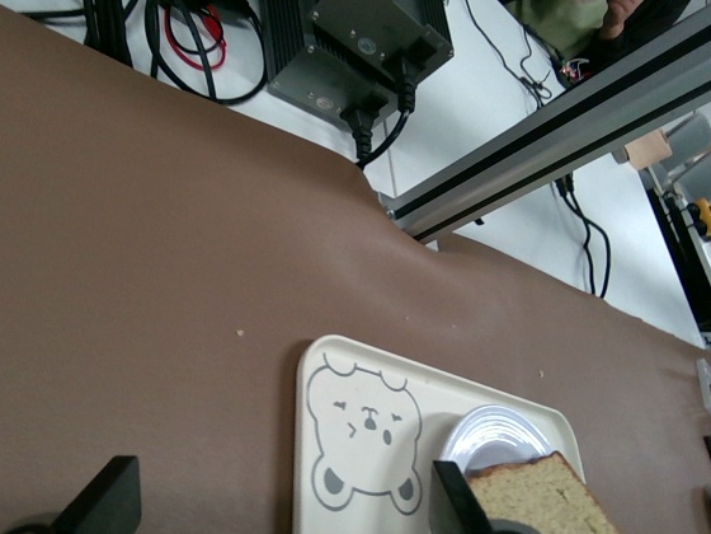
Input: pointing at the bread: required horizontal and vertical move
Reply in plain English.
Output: Adjust 18.2 cm right and 10.4 cm down.
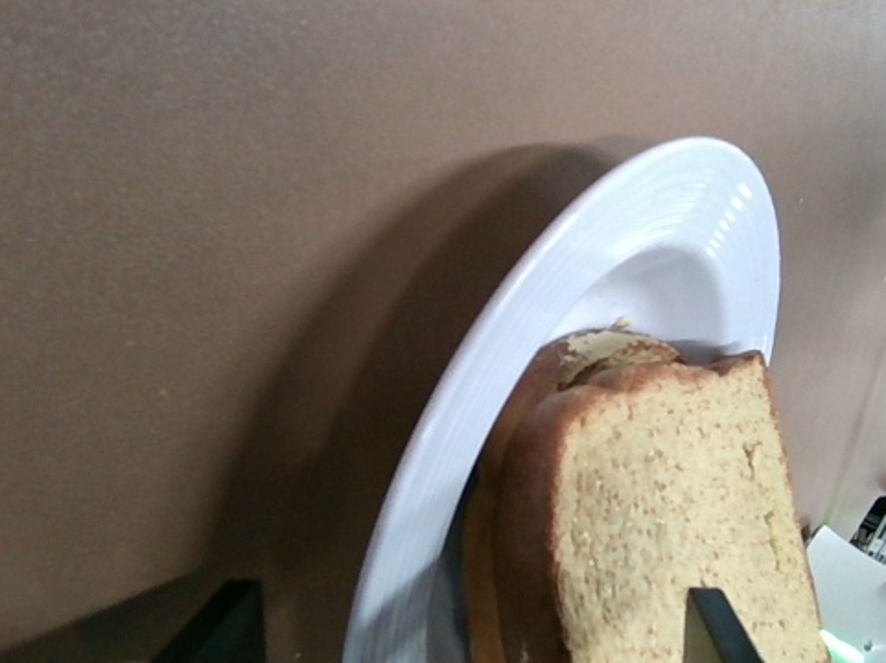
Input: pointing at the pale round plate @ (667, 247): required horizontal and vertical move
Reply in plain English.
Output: Adjust 5.2 cm right and 8.9 cm up.
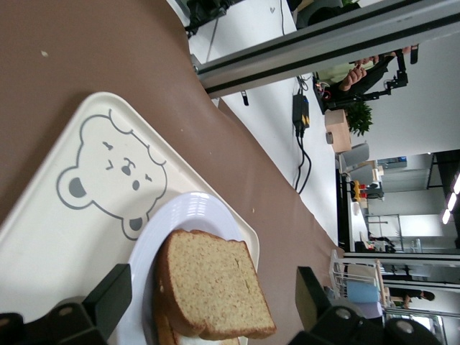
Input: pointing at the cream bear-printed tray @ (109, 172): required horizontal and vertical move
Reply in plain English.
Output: Adjust 10.5 cm left and 5.7 cm up.
